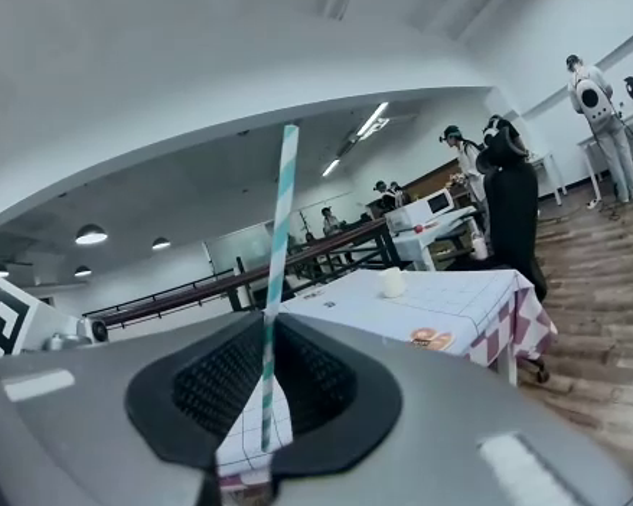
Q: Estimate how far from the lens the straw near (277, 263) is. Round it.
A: 0.1 m
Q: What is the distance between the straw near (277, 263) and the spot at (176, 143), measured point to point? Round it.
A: 1.8 m
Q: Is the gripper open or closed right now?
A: The gripper is closed on the straw.
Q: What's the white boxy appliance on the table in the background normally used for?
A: Heating up food
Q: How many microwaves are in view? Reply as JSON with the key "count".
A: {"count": 1}
